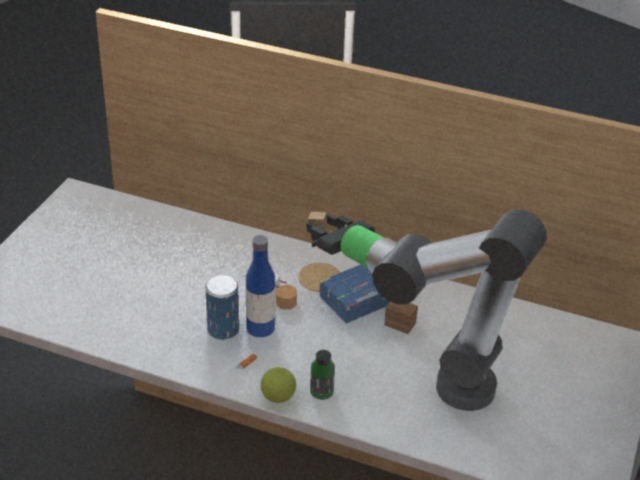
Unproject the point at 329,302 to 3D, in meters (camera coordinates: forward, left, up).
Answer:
(2.327, -0.020, -0.132)

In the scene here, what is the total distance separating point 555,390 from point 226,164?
1.03 m

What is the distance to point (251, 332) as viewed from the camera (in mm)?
2253

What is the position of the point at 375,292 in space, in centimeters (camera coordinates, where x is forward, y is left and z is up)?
(230.7, -11.6, -11.0)

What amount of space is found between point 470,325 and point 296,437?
1359mm

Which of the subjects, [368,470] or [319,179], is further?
[368,470]

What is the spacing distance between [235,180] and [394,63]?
2463 mm

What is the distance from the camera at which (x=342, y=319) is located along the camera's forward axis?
2.30 m

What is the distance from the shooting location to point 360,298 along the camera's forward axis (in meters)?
2.29

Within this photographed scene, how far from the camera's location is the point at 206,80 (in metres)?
2.62

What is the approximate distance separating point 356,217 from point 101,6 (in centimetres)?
317.3

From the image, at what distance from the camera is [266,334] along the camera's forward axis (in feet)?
7.39

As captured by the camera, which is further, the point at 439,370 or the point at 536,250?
the point at 439,370

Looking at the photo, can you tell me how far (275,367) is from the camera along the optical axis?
210.7cm

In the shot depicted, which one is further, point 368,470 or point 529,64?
point 529,64

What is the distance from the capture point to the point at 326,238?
204.0cm

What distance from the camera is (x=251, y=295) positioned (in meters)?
2.19
